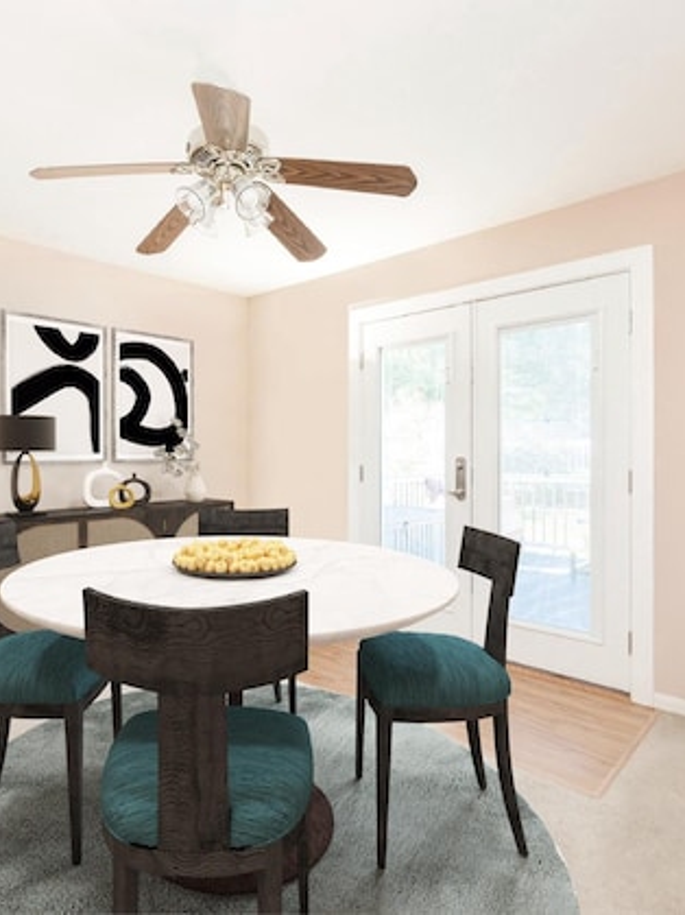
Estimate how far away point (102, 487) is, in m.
3.877
